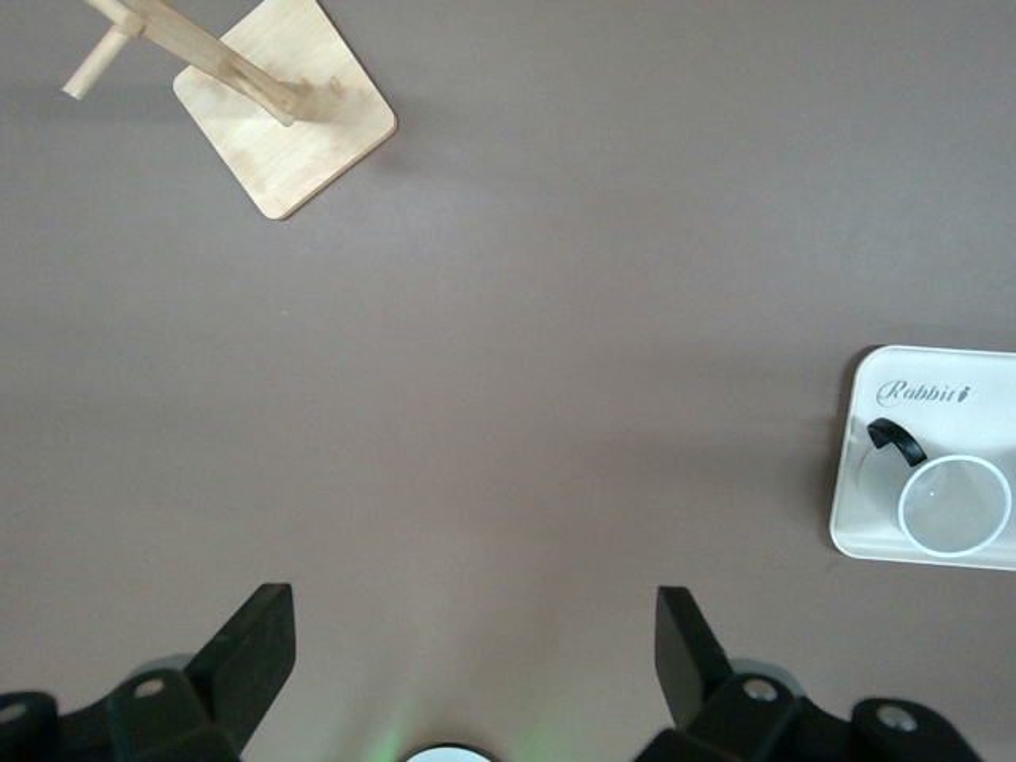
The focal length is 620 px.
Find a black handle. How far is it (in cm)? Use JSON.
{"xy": [883, 432], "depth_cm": 56.4}
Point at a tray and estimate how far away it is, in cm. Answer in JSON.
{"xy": [950, 397], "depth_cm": 60.2}
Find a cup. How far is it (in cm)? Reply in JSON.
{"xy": [950, 499], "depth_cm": 60.4}
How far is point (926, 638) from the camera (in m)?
0.649
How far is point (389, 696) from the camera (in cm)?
69.5
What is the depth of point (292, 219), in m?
0.607
